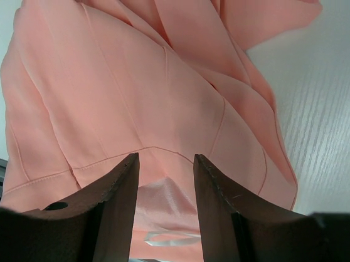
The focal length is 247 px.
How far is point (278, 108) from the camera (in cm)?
21.9
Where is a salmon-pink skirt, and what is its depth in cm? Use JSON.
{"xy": [120, 94], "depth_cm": 20.9}
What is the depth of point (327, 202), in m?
0.221
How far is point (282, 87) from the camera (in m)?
0.219
